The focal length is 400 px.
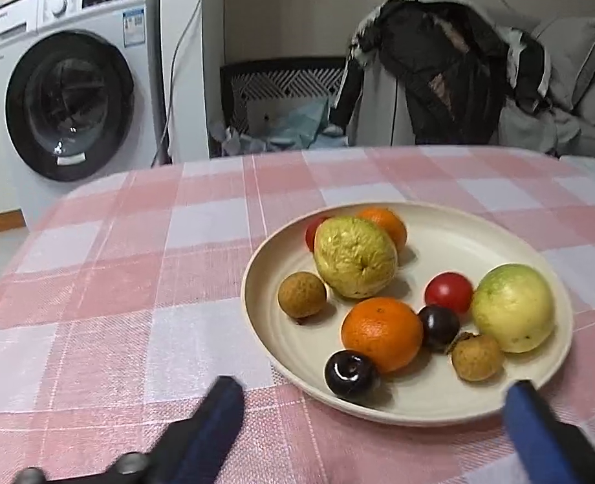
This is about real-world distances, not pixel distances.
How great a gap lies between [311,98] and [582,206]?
1.409 metres

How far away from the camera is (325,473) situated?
15.1 centimetres

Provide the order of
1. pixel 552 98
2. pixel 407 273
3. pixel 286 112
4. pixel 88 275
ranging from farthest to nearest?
pixel 286 112 → pixel 552 98 → pixel 88 275 → pixel 407 273

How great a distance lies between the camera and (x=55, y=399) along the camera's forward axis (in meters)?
0.186

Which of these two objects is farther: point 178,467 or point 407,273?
point 407,273

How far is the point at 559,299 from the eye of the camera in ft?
0.654

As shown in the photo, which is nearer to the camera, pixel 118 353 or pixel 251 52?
pixel 118 353

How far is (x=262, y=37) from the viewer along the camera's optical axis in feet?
4.876

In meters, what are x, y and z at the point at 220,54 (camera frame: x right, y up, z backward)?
(-0.316, 0.706, -1.375)

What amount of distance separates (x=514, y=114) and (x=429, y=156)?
2.258ft

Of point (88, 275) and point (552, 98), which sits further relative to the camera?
point (552, 98)

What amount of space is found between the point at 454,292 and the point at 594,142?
121.2cm

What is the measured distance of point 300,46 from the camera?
1.515 meters

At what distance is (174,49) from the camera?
3.366 ft

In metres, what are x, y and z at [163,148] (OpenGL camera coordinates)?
(-0.425, 0.291, -1.175)

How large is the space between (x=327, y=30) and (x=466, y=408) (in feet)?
5.322

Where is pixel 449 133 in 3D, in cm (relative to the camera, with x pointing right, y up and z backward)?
(36.0, 27.1, -89.6)

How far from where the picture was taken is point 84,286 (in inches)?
10.76

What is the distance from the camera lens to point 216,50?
1300 millimetres

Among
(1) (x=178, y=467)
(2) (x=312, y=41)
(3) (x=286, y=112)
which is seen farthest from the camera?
(3) (x=286, y=112)

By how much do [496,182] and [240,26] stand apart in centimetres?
140.6

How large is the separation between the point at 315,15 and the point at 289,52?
192 mm

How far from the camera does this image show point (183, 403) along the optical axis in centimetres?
18.7
